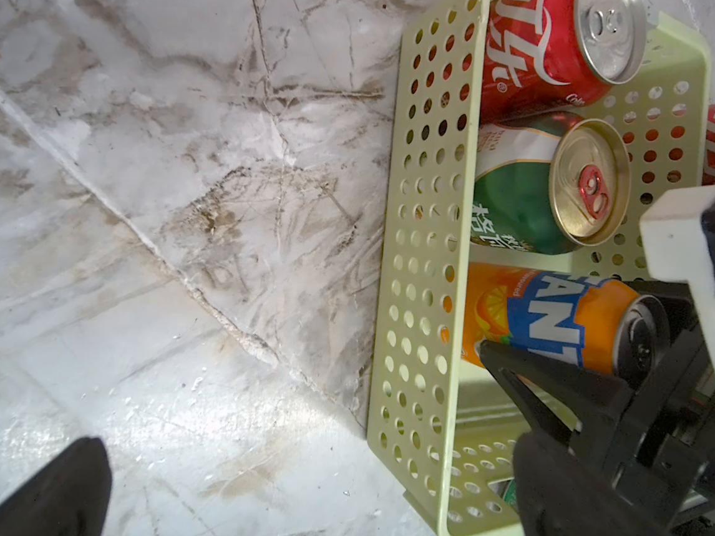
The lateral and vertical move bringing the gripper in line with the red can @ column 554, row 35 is 109 mm to the right and 71 mm up.
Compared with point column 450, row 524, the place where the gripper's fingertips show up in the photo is higher.
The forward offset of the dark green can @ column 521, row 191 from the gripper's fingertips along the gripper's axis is 111 mm.
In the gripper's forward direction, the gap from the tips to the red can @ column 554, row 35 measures 140 mm.
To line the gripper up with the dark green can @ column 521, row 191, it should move 95 mm to the right and 13 mm up.
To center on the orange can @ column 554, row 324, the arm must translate right.
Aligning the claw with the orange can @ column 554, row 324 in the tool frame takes 126 mm to the right and 55 mm down.
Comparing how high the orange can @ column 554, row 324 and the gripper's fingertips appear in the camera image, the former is higher.
